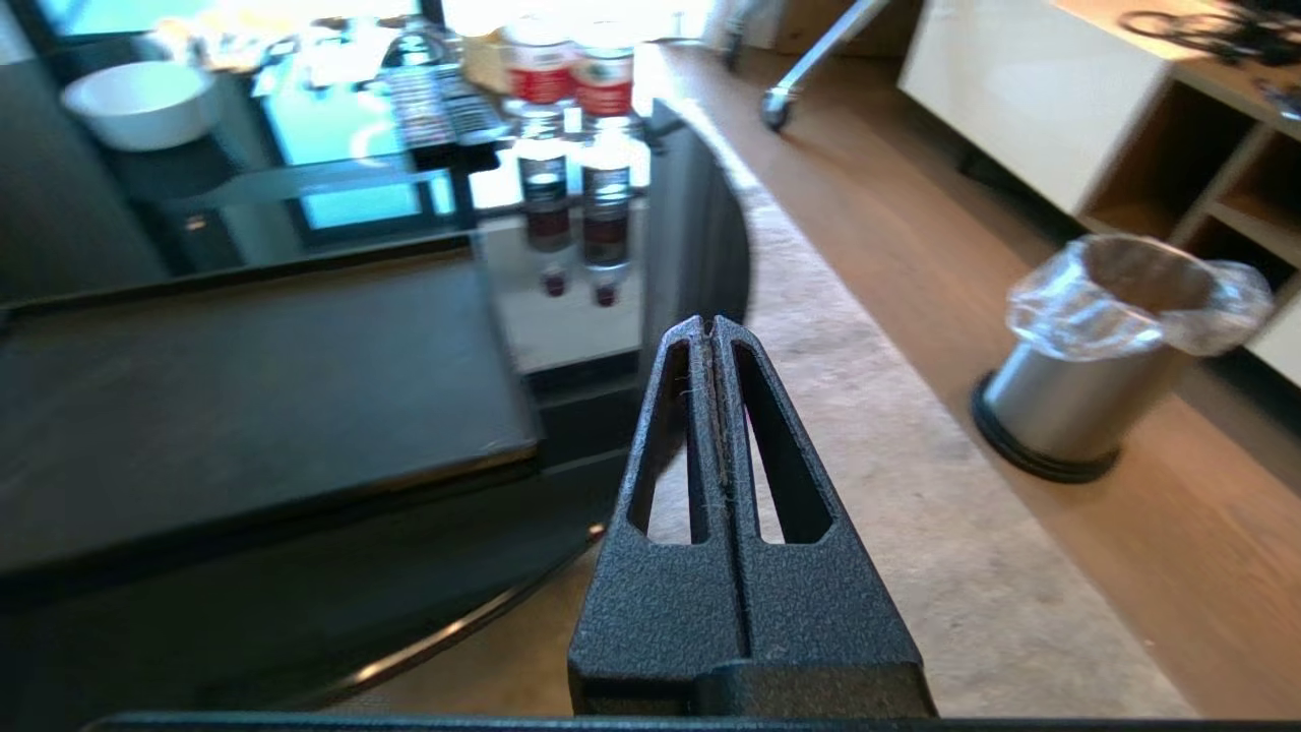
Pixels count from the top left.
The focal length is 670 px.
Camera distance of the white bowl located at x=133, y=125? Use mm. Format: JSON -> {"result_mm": 638}
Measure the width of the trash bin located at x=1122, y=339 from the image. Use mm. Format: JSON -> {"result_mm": 228}
